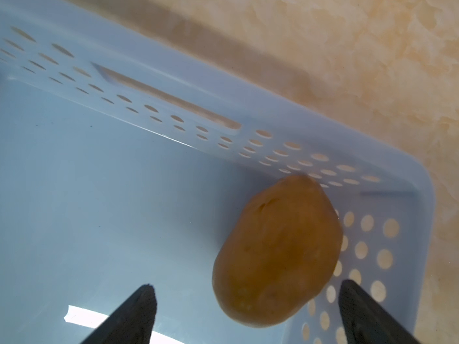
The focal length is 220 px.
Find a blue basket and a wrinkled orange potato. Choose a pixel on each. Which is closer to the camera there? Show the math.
Blue basket: at (89, 204), depth ≈ 14.3 cm
Wrinkled orange potato: at (278, 255), depth ≈ 11.3 cm
Compare the depths: 11.3 < 14.3
Closer to the camera: wrinkled orange potato
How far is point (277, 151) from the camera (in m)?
0.12
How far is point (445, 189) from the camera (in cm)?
20.2
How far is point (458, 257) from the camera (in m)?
0.20
